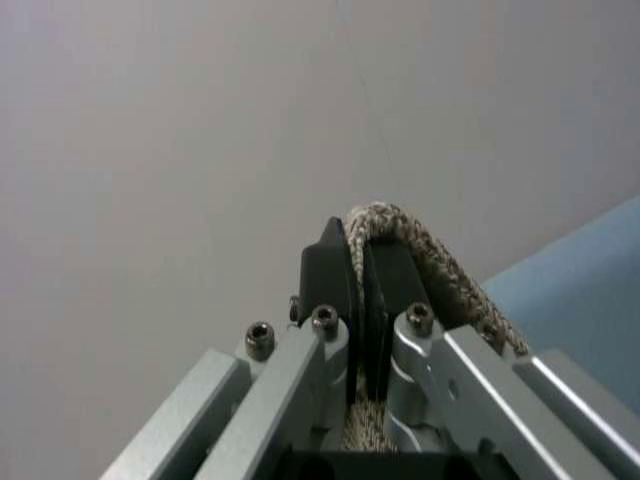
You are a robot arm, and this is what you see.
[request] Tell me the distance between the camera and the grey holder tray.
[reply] not found
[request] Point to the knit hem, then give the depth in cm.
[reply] (409, 241), 12.9 centimetres
